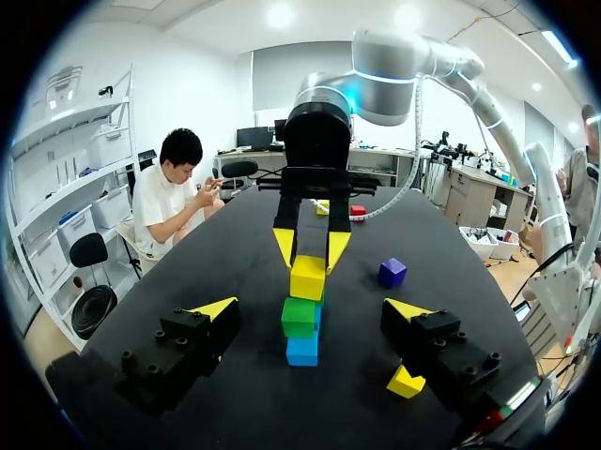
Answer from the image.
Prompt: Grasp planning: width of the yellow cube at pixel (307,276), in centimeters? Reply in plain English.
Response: 3.0 cm or so.

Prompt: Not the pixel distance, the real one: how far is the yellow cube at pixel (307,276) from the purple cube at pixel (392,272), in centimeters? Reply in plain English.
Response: Around 15.3 cm, point to point.

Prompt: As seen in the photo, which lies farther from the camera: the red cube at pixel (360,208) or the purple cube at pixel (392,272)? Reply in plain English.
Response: The red cube.

